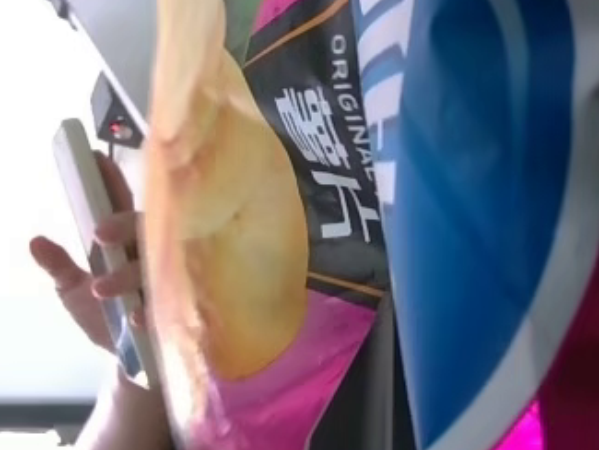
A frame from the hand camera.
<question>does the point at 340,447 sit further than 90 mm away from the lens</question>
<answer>No</answer>
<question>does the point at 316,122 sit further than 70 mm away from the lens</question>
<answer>Yes</answer>
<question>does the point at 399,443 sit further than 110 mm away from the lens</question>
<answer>No</answer>
